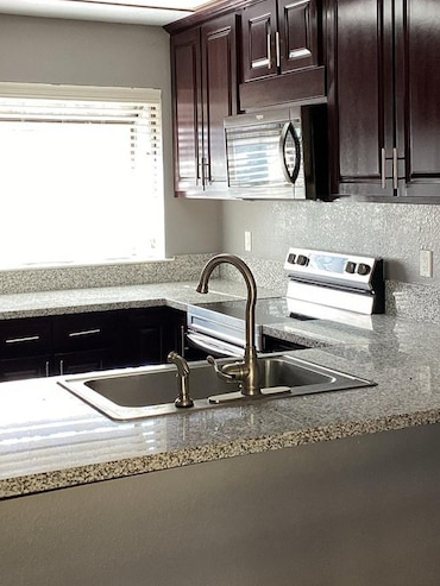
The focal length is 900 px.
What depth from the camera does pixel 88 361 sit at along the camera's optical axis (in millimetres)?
4207

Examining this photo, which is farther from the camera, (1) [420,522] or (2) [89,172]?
(2) [89,172]

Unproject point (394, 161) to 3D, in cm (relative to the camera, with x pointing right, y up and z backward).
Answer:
(61, 46, -308)

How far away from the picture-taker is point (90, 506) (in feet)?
6.69

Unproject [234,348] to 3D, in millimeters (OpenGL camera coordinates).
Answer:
(62, -227, -3687)

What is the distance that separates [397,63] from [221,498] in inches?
64.8

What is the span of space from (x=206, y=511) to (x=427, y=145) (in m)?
1.44

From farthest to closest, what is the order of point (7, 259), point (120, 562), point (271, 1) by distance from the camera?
point (7, 259) > point (271, 1) > point (120, 562)

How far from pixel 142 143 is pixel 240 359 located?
2.43m

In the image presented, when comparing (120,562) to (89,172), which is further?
(89,172)

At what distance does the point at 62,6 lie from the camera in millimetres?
4126

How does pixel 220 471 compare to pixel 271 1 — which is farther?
pixel 271 1

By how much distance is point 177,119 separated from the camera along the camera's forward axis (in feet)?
15.4

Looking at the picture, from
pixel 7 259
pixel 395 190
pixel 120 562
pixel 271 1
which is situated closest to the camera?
pixel 120 562

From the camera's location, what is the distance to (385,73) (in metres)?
3.07

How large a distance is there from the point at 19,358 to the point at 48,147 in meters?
1.14

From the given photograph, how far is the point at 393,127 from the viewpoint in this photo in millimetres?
3075

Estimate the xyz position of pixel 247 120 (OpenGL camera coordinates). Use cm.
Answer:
(12, 75, -386)

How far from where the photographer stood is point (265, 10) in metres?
3.75

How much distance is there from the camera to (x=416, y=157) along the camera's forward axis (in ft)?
9.76

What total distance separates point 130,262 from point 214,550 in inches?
110

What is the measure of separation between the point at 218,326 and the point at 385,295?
719mm

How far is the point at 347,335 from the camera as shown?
3.31 m
